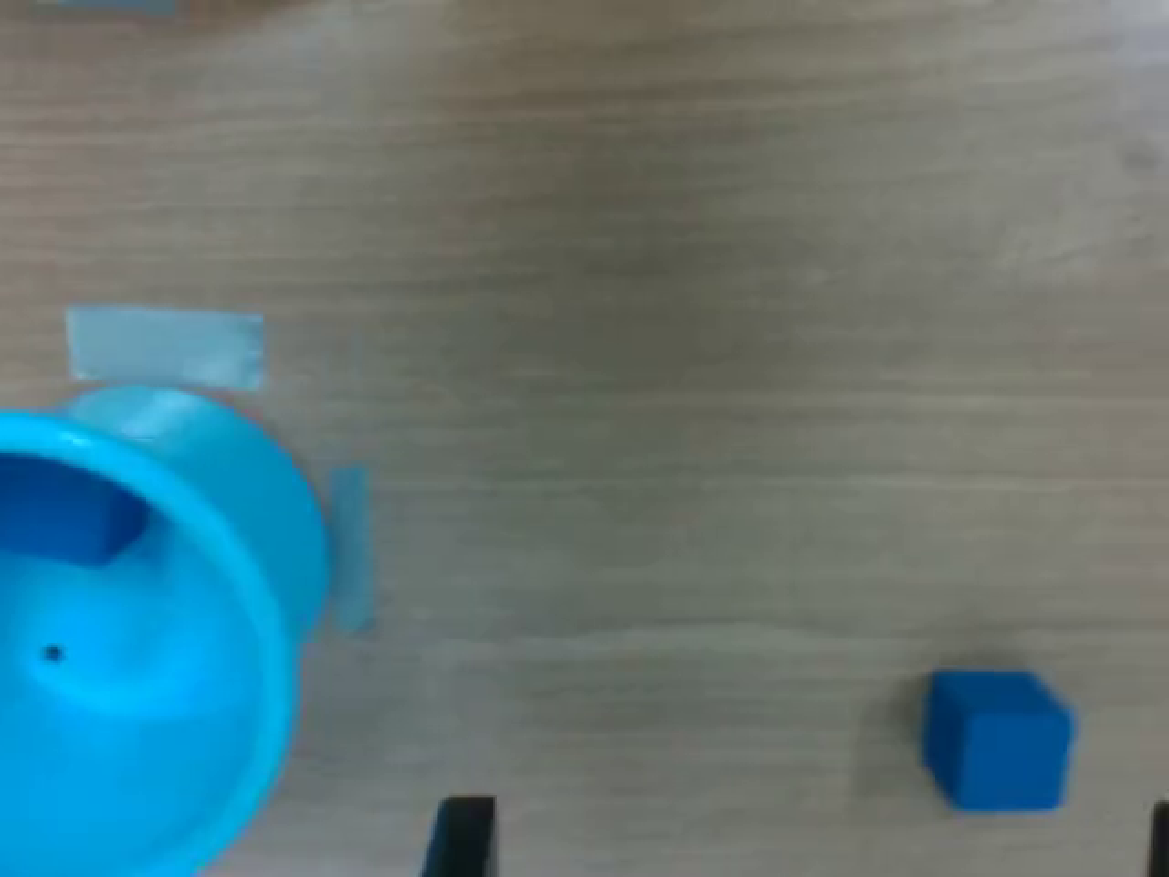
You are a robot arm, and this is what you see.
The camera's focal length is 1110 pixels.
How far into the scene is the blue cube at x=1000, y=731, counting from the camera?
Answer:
263 millimeters
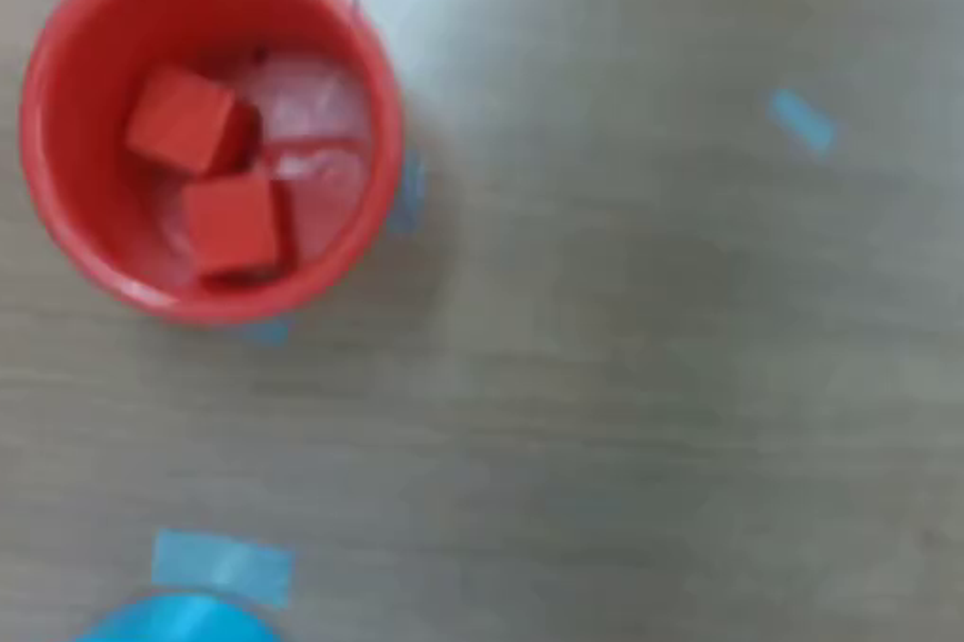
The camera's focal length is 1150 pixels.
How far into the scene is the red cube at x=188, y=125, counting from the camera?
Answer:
331 millimeters
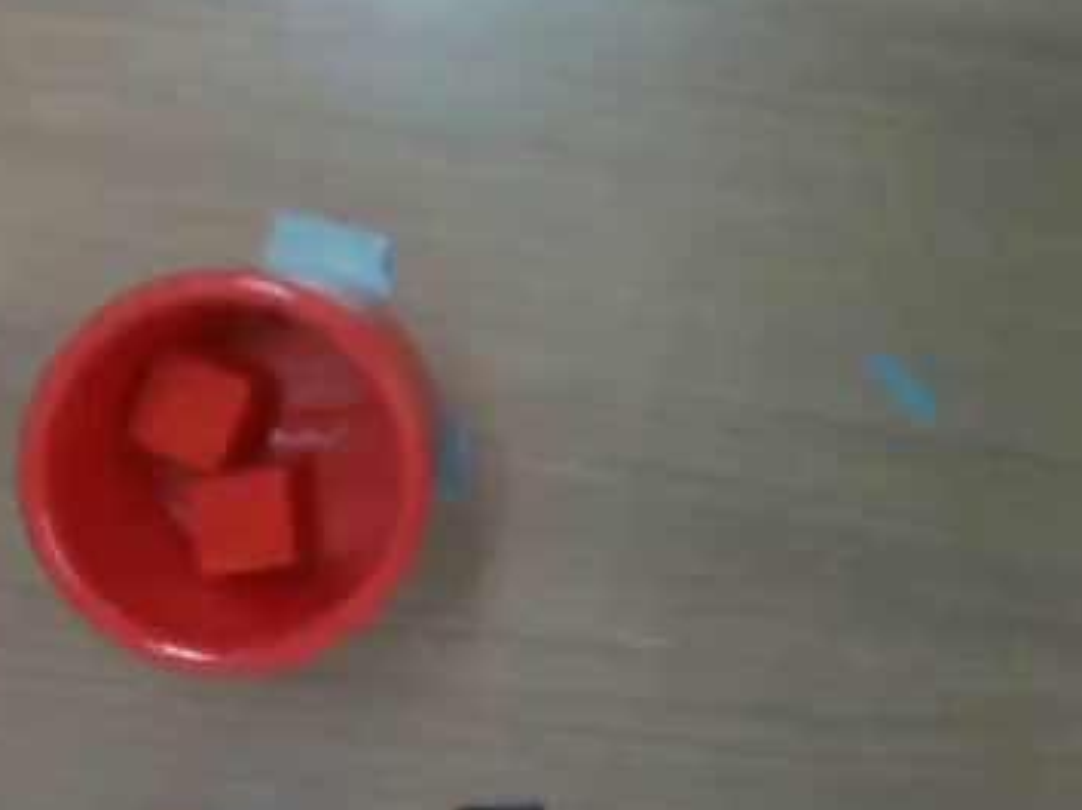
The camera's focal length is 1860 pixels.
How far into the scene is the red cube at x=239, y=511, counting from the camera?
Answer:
481 millimeters
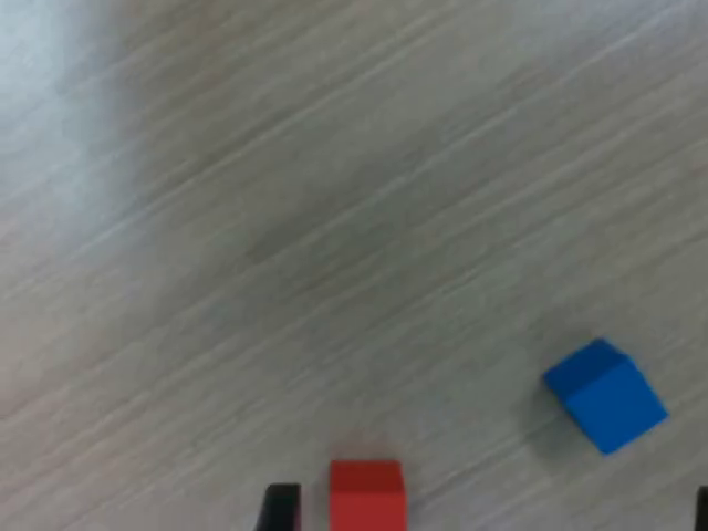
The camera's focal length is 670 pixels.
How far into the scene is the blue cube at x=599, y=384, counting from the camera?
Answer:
221 millimeters
